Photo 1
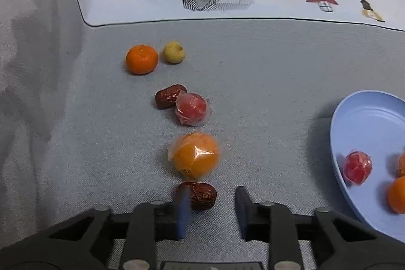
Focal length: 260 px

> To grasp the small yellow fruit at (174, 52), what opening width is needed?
It's about 28 mm across.
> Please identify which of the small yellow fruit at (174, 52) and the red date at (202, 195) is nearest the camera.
That's the red date.
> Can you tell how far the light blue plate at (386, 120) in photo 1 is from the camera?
The light blue plate at (386, 120) in photo 1 sits about 273 mm away.
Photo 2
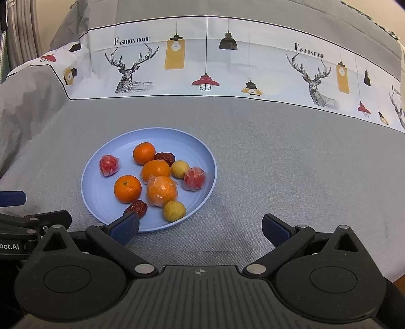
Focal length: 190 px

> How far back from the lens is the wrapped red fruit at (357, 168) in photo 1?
I'd say 210 mm.
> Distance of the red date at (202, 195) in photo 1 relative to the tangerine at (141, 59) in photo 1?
Around 170 mm.
